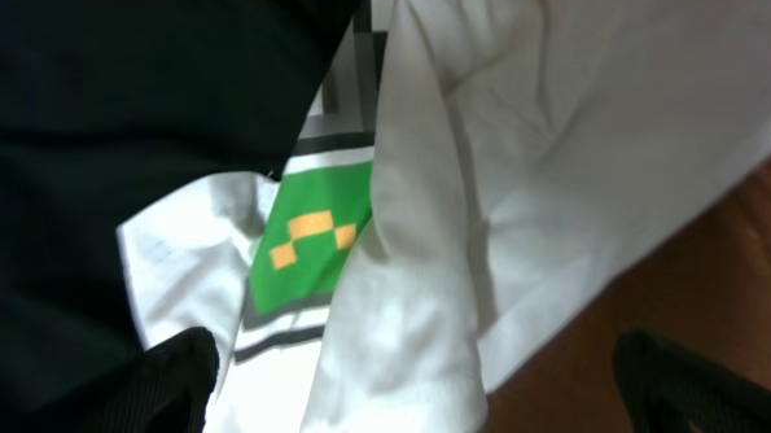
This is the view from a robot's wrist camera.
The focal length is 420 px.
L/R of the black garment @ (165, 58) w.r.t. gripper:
left
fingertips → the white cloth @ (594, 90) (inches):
5.6
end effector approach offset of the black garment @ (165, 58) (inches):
3.8
